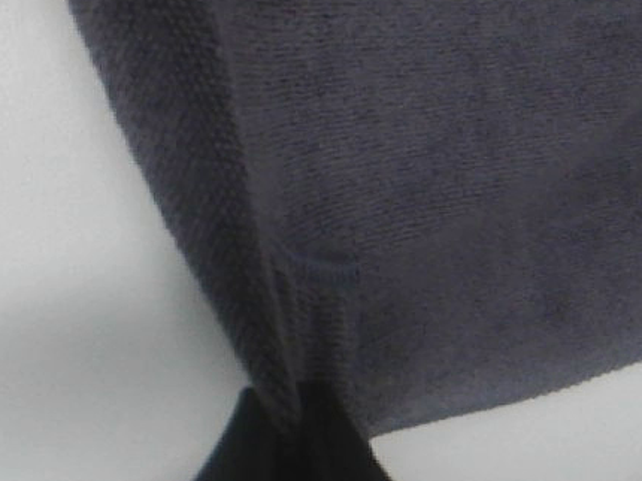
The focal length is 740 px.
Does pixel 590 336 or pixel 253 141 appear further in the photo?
pixel 590 336

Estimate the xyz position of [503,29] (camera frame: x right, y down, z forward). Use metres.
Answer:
(0.037, -0.043, 0.156)

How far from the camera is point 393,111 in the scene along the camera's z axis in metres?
0.15

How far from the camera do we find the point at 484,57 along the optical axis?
15.5 centimetres

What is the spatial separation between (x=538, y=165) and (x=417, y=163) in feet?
0.10

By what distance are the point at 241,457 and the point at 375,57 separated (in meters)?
0.09

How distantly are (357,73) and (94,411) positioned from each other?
8.4cm

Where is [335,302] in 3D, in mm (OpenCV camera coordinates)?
(3, 12, 145)

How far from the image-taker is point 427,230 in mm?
155

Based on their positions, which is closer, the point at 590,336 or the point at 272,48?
the point at 272,48

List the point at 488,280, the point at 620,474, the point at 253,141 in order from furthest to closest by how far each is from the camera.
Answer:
1. the point at 620,474
2. the point at 488,280
3. the point at 253,141

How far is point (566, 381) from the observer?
175 millimetres

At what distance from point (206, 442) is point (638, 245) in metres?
0.11

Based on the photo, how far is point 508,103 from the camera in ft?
0.52

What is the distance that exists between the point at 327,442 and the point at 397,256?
0.203ft

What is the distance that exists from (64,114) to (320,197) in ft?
0.17

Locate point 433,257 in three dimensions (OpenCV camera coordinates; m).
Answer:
(0.023, 0.004, 0.156)

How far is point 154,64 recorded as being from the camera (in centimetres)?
12.4

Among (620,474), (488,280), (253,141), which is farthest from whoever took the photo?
(620,474)

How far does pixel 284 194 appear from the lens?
0.462ft

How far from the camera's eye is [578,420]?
0.19 m

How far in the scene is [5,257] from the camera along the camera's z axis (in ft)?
0.45

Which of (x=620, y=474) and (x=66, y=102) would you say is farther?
(x=620, y=474)
